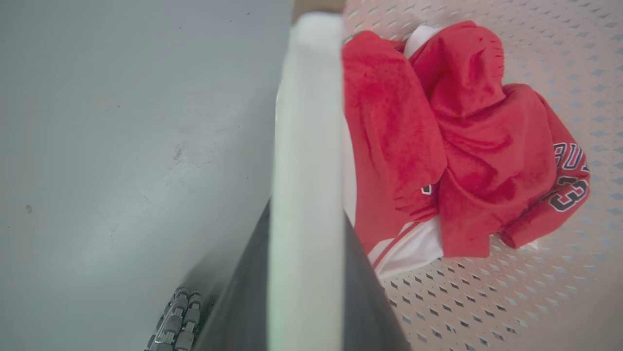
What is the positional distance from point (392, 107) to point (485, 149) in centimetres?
9.4

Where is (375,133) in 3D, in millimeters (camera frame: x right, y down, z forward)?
(57, -30, 210)

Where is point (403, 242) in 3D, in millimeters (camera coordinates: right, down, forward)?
(98, 79, 254)

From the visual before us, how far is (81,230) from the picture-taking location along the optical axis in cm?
34.3

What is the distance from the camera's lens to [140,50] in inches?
13.61

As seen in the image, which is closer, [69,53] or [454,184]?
[454,184]

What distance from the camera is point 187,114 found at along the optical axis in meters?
0.365

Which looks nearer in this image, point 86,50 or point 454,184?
point 454,184

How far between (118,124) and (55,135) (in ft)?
0.295

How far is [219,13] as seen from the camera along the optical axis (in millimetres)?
365

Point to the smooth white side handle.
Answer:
[306, 122]

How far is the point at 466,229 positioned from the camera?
241mm

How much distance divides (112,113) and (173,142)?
95 millimetres

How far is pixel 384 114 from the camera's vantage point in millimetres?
214

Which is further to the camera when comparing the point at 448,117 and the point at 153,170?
the point at 153,170

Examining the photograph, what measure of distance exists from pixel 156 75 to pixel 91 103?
10.2 centimetres

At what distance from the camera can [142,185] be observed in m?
0.359

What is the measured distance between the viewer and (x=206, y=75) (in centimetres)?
36.6
